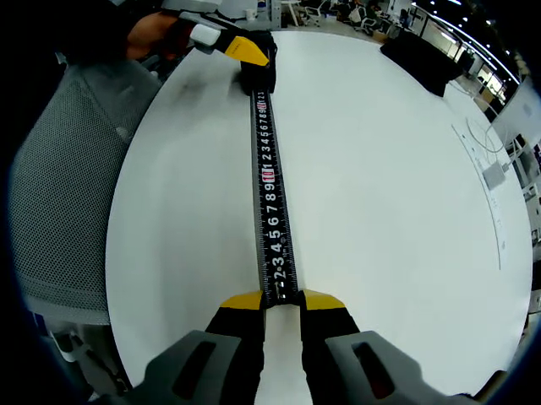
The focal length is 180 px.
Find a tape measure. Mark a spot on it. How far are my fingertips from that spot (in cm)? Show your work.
Where the fingertips would meet: pixel (282, 288), depth ≈ 12.5 cm
Tape measure: pixel (273, 231), depth ≈ 12.8 cm
Forward = object depth - fingertip depth = 12.8 - 12.5 = 0.3 cm
Right of the fingertips ≈ -0.7 cm
Down from the fingertips ≈ -4.4 cm
Distance = √(forward² + right² + down²) = √(0.3² + (-0.7)² + (-4.4)²) = 4.5 cm
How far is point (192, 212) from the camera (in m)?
0.148
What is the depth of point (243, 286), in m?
0.125
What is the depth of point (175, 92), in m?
0.229
